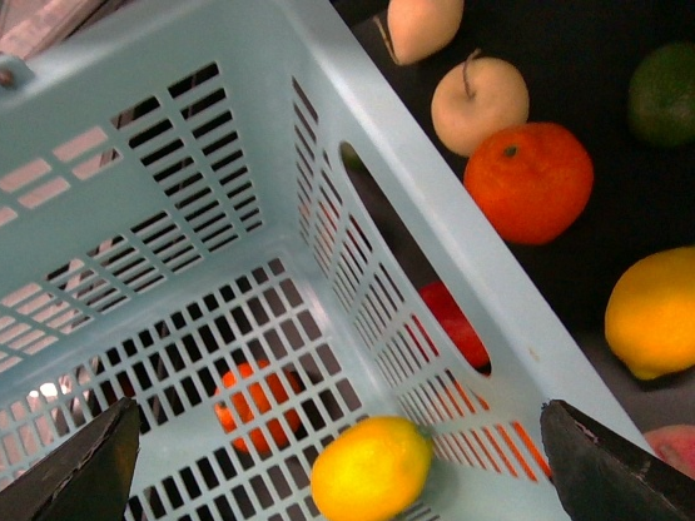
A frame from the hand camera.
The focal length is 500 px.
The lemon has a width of 7.7 centimeters.
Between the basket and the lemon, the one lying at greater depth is the lemon.
